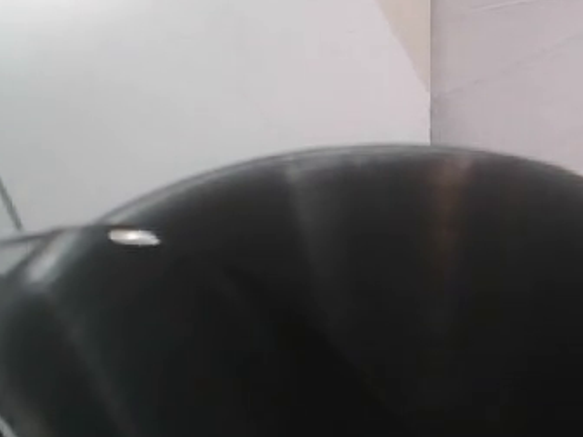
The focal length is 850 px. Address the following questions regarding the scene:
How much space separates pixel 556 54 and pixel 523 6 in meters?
0.185

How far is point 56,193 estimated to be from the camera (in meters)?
0.411

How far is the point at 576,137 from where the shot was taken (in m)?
1.002

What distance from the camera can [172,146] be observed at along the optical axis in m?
0.523

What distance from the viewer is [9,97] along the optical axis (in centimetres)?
41.0

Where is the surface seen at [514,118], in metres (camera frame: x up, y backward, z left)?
(0.131, -1.101, -0.291)

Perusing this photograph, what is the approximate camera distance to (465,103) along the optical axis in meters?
1.194

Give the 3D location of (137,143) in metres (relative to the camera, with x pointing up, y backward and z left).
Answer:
(0.041, -0.489, 0.084)

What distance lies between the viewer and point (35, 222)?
1.285 ft

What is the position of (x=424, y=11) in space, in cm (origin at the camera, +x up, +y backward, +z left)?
(34.2, -141.4, -21.9)

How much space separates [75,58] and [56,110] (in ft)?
0.149

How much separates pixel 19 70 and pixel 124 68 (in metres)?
0.092

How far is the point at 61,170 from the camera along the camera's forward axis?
42.1 cm

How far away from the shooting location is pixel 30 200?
394mm

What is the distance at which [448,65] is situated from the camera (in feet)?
4.248

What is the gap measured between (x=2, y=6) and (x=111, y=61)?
7.7cm

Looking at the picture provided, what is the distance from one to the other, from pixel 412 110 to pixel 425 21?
359mm
